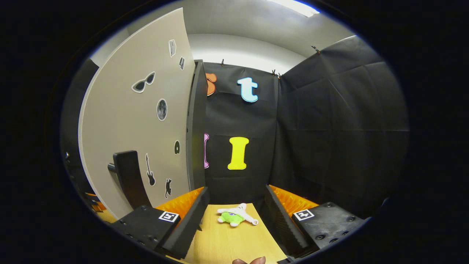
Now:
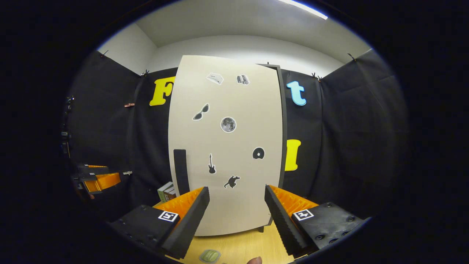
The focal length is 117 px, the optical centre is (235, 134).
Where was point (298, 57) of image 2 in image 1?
[260, 54]
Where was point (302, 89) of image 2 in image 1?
[255, 86]
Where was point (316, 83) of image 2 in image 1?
[274, 80]
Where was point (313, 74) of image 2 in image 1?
[273, 71]
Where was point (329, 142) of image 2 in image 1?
[283, 141]
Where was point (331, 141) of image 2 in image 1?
[285, 140]
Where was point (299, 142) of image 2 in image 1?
[246, 140]
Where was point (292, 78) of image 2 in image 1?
[247, 75]
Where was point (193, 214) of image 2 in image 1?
on the gripper
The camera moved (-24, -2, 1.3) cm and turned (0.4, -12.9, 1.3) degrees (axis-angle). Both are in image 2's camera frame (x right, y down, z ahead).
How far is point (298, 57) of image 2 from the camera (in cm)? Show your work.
Match in image 1: (260, 54)
Lens distortion: too large to triangulate
Depth by eye ~ 92.1 cm
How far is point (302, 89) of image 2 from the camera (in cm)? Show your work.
Match in image 1: (255, 86)
Lens distortion: too large to triangulate
Depth by eye ~ 88.4 cm
